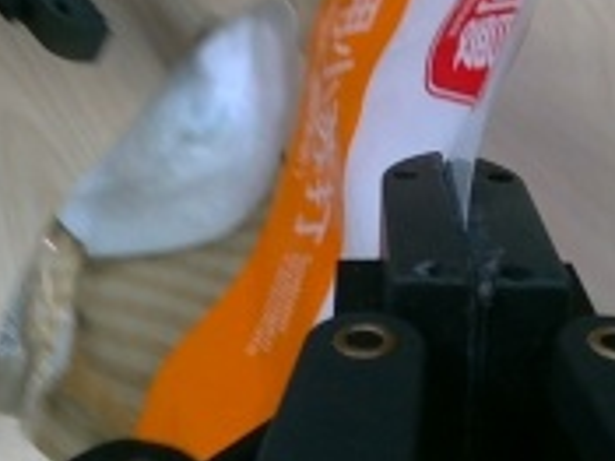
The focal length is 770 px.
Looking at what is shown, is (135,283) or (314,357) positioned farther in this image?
(135,283)

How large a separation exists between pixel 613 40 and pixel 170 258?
0.16m

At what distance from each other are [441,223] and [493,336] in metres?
0.02

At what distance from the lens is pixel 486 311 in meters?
0.07

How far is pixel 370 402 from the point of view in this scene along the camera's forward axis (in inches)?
2.48

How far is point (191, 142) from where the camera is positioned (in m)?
0.24

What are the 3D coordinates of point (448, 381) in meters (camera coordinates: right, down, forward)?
(0.014, 0.015, 0.078)

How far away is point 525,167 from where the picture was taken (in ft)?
0.75

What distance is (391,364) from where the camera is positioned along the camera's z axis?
0.221ft

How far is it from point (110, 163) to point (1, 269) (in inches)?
1.85

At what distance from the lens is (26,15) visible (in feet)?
0.63

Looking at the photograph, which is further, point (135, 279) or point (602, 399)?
point (135, 279)

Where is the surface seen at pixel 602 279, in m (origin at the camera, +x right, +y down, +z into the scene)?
(0.081, 0.013, 0.205)

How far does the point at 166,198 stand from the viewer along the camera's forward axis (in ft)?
0.79

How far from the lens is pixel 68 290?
0.24 m

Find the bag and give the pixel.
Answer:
(328, 89)

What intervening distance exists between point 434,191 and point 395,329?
2.9 centimetres

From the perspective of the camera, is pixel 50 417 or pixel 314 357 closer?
pixel 314 357
